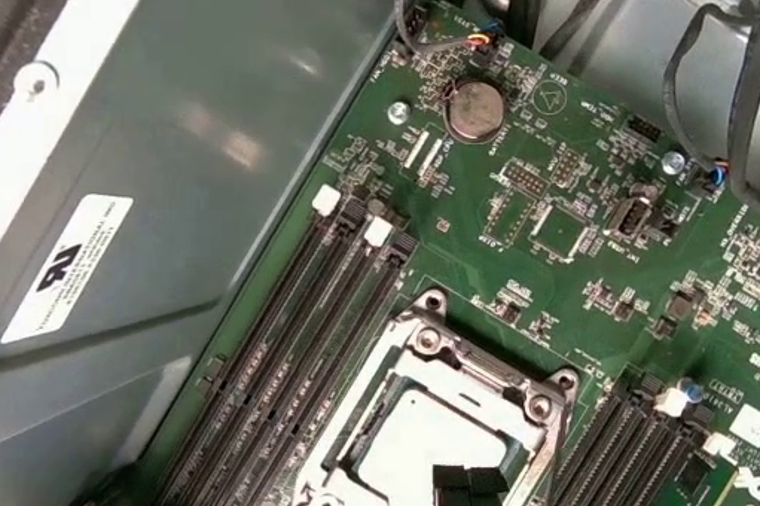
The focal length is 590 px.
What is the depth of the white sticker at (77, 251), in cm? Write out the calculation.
True span ≈ 3.0 cm
Edges: (28, 337), (109, 197)
Span in the image = sqrt((109 - 28)^2 + (337 - 197)^2) = 162 px
Distance = focal length * true span / span in the image = 590 * 3.0 / 162 = 10.9 cm
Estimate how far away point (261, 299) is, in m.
0.215
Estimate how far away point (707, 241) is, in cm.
21.2
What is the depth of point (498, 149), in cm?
21.3
